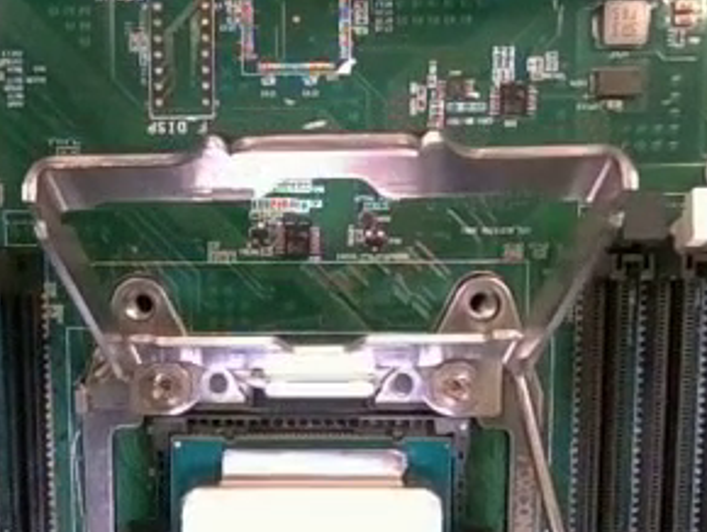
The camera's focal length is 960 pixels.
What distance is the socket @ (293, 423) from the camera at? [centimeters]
about 15.7 cm
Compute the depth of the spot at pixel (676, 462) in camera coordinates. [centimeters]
about 16.4 cm
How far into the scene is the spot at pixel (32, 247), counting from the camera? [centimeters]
about 15.5 cm
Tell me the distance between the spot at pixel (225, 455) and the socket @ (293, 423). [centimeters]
about 1.2 cm
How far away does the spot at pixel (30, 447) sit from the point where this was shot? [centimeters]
about 15.6 cm
